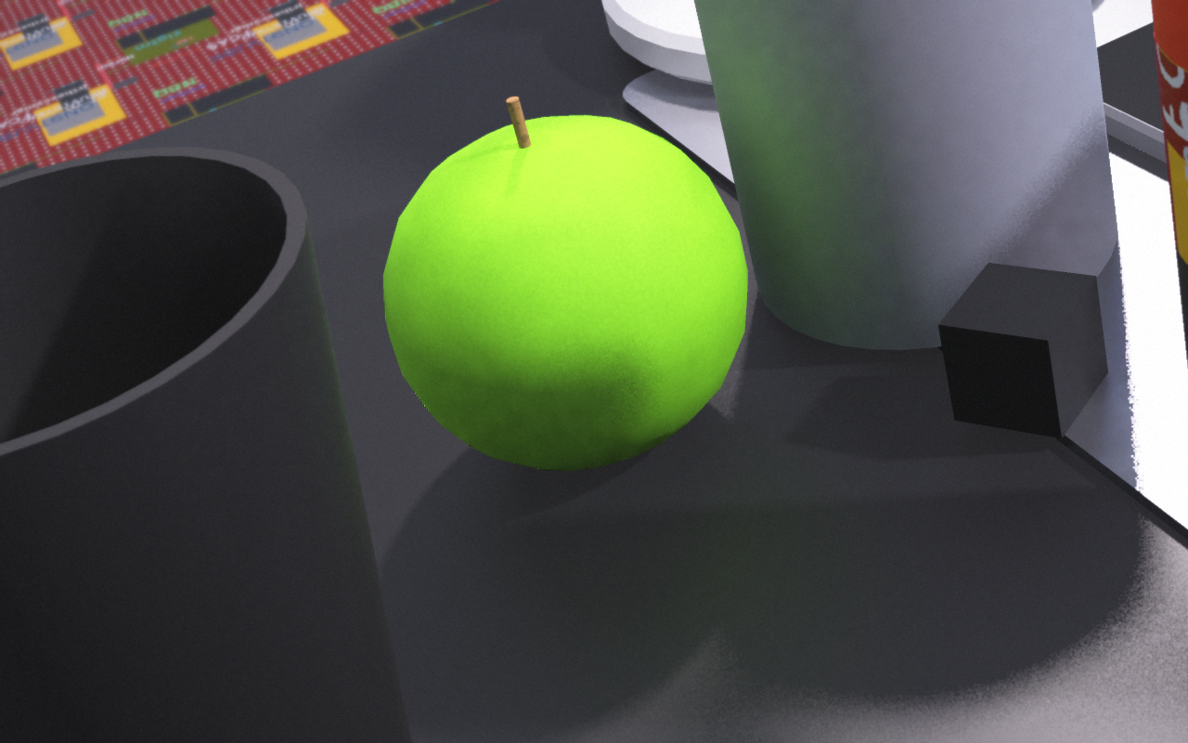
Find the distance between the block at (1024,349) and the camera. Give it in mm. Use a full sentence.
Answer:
Relative to the camera, the block at (1024,349) sits at a depth of 411 millimetres.
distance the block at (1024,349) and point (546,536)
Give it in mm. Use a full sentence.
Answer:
The distance of the block at (1024,349) from point (546,536) is about 101 millimetres.
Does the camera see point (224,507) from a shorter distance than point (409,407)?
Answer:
yes
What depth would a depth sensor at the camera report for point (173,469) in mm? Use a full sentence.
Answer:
Along the camera's viewing axis, point (173,469) is 301 millimetres out.
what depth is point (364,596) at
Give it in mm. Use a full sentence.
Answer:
The image puts point (364,596) at a depth of 349 millimetres.
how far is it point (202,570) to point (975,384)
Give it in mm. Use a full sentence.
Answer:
Point (975,384) lies at a distance from point (202,570) of about 173 millimetres.
